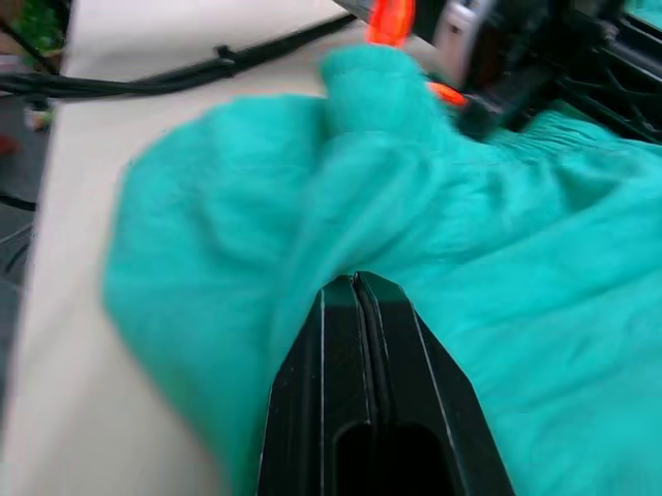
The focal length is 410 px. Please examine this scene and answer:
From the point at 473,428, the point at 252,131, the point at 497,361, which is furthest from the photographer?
the point at 252,131

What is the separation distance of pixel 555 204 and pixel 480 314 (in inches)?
1.77

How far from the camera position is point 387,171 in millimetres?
102

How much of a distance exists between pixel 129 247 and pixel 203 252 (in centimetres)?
2.2

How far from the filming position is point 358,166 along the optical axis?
3.93 inches

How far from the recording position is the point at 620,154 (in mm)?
122

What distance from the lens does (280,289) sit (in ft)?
0.30

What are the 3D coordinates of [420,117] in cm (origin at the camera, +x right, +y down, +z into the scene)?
(2.5, -3.6, 11.4)

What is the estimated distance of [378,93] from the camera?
0.365 feet

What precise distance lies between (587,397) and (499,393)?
0.057 feet

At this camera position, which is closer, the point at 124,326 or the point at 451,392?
the point at 451,392

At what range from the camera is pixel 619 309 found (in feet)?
0.31

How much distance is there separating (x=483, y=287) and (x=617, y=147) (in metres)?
0.08

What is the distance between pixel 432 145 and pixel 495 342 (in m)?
0.06

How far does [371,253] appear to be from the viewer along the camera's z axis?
9.5 centimetres

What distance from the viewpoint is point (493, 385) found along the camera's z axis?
3.29 inches

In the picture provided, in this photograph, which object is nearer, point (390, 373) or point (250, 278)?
point (390, 373)

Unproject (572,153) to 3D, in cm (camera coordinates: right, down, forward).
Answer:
(7.6, -2.9, 12.8)

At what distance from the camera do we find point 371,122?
0.11 metres

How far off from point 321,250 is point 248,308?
2.2cm

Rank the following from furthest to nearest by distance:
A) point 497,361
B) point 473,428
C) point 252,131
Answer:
point 252,131
point 497,361
point 473,428

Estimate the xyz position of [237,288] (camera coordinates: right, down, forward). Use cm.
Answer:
(-2.3, 1.1, 9.9)

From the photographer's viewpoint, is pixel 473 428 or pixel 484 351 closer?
pixel 473 428
